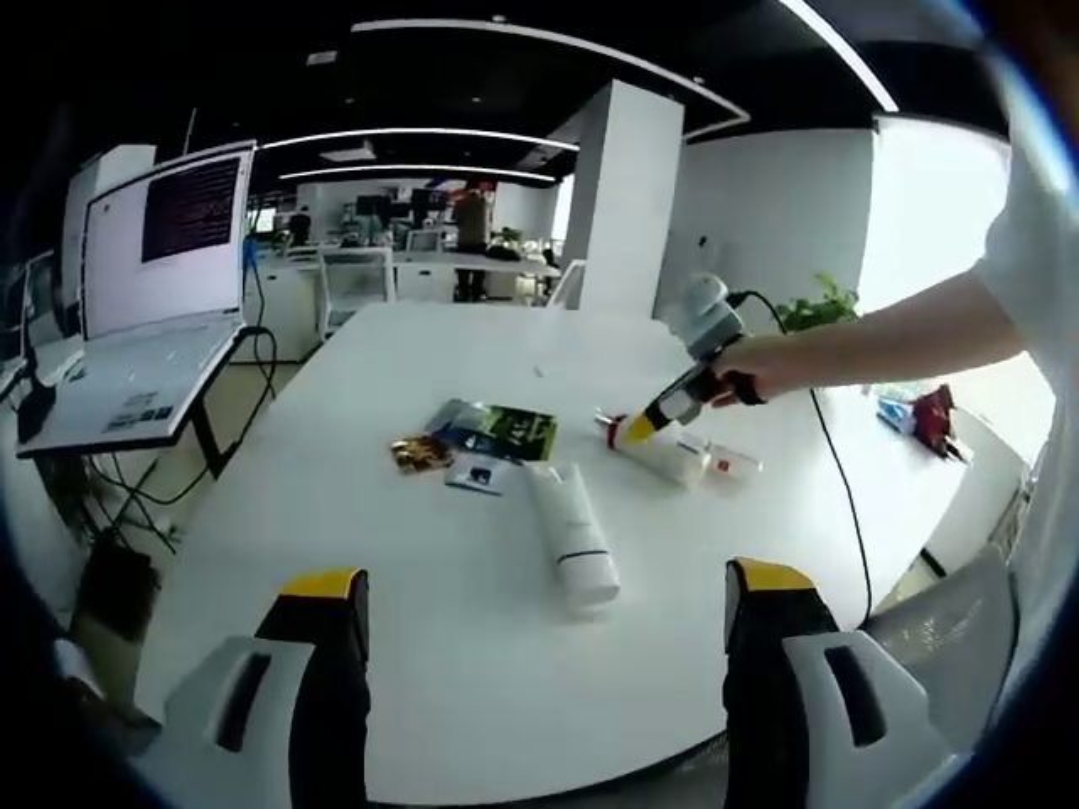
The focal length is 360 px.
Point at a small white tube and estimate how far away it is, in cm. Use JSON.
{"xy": [579, 548], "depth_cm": 26.2}
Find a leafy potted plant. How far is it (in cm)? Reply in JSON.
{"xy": [803, 312], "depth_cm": 86.2}
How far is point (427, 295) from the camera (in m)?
2.29
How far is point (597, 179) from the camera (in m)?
2.49
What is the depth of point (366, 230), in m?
4.70
